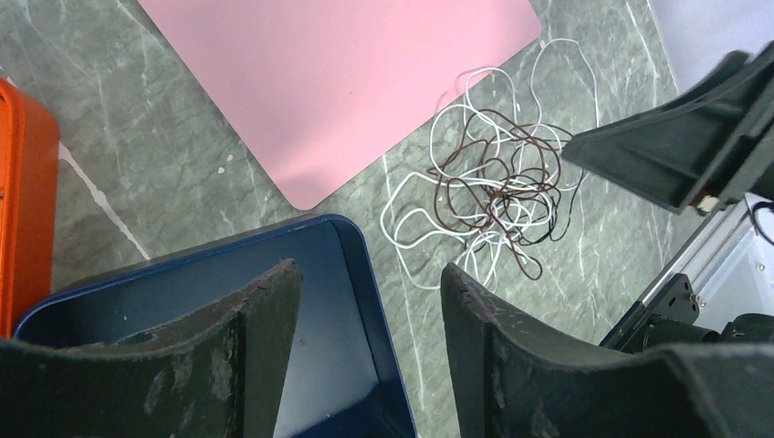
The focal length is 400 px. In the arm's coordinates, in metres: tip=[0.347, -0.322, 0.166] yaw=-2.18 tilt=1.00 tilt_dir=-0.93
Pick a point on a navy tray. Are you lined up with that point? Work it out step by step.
Navy tray: at (345, 401)
Where the gripper would land, going straight down: (285, 250)
Error right in the picture ≈ 0.051 m
Error up in the picture ≈ -0.120 m
Picture right, in the arm's axes = (cos(yaw), sin(yaw)) = (cos(-2.18), sin(-2.18)) = (-0.572, -0.820)
Picture up, in the arm's axes = (-sin(yaw), cos(yaw)) = (0.820, -0.572)
Move = error right × picture right + error up × picture up = 0.051 × (-0.572, -0.820) + (-0.120) × (0.820, -0.572) = (-0.128, 0.027) m
New position = tip + move = (0.347, -0.322) + (-0.128, 0.027) = (0.219, -0.295) m
Length of the move = √((-0.128)² + 0.027²) = 0.131 m
Lined up (within 0.02 m)? 0.131 ≥ 0.02, so no
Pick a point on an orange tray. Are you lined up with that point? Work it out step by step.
Orange tray: at (27, 123)
Where the gripper would land, going straight down: (285, 250)
Error right in the picture ≈ -0.136 m
Error up in the picture ≈ 0.064 m
Picture right, in the arm's axes = (cos(yaw), sin(yaw)) = (cos(-2.18), sin(-2.18)) = (-0.572, -0.820)
Picture up, in the arm's axes = (-sin(yaw), cos(yaw)) = (0.820, -0.572)
Move = error right × picture right + error up × picture up = -0.136 × (-0.572, -0.820) + 0.064 × (0.820, -0.572) = (0.130, 0.075) m
New position = tip + move = (0.347, -0.322) + (0.130, 0.075) = (0.477, -0.247) m
Length of the move = √(0.130² + 0.075²) = 0.150 m
Lined up (within 0.02 m)? 0.150 ≥ 0.02, so no
